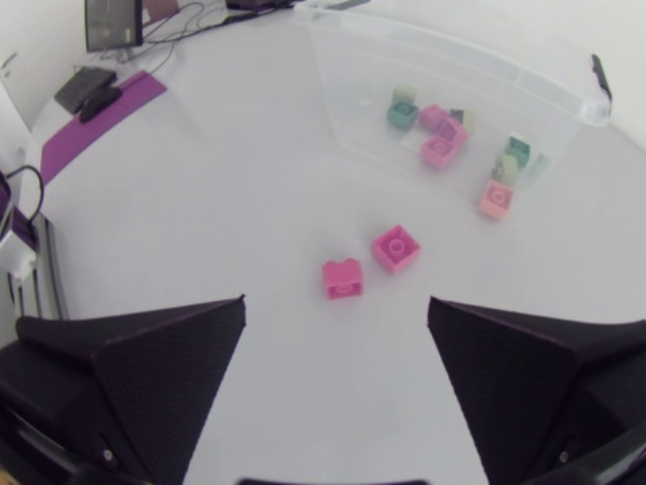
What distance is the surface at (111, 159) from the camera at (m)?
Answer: 0.420 metres
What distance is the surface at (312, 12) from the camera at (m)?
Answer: 0.209 metres
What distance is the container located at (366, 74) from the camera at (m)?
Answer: 0.244 metres
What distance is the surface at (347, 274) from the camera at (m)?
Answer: 0.243 metres
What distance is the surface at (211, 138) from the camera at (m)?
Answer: 0.404 metres
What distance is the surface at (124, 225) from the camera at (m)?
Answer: 0.335 metres
